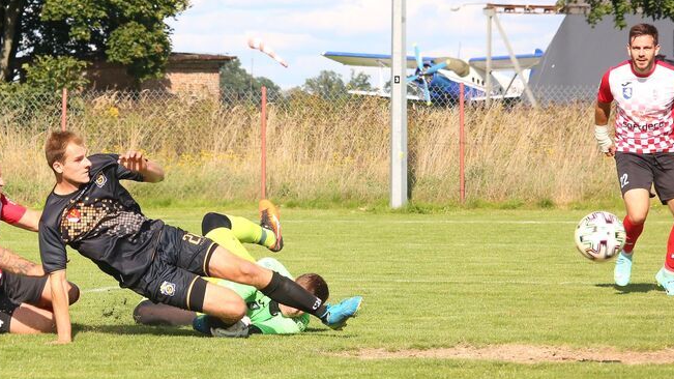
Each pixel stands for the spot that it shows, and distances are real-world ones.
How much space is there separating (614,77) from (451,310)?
2529 millimetres

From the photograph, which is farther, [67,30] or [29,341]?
[67,30]

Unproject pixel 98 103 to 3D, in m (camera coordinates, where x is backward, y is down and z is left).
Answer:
(-25.64, -1.71, 4.72)

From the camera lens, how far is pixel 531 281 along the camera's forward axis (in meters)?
12.4

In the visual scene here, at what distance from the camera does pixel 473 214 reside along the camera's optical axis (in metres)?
22.6

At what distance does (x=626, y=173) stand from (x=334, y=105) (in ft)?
48.4

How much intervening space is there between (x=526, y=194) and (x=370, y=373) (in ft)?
56.7

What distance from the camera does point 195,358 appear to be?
7608 millimetres

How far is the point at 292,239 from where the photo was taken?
1741 cm

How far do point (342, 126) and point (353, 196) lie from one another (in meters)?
1.77

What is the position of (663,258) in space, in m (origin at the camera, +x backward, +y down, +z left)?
(-14.77, 0.78, -3.69)

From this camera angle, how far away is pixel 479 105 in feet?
83.3

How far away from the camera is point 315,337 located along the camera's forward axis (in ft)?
28.3

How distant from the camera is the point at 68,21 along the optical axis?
41.0 metres

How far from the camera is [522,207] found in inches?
930

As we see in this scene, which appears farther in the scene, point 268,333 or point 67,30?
point 67,30

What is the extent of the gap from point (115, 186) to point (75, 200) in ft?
0.97

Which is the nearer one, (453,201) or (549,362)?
(549,362)

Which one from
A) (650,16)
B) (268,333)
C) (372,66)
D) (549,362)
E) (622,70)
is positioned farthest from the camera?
(372,66)

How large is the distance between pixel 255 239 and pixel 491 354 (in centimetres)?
228

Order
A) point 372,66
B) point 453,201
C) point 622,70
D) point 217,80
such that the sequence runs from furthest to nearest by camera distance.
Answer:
point 372,66 > point 217,80 > point 453,201 > point 622,70

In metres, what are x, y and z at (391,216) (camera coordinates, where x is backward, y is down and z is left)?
(-22.31, 0.47, -0.94)

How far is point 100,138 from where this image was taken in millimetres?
25403
